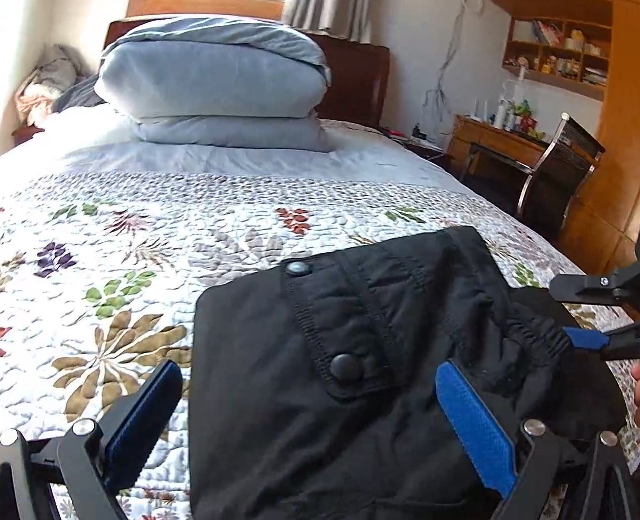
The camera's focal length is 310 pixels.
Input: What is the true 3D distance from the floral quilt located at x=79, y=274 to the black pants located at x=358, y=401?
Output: ~34.3 centimeters
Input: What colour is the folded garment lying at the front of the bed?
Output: Black
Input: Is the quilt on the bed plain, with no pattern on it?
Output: No, the quilt has a pattern of flowers and leaves.
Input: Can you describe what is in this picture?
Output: A folded black garment lies on a bed with a patterned quilt, between black and blue gripper jaws, with stacked bedding, a desk and a chair behind it.
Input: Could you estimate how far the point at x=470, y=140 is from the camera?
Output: Depth: 209.5 centimeters.
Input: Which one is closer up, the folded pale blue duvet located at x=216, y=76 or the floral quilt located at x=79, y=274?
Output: The floral quilt, by the look of it.
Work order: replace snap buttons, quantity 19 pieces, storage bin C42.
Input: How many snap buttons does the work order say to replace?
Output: The work order says to replace 19 pieces.
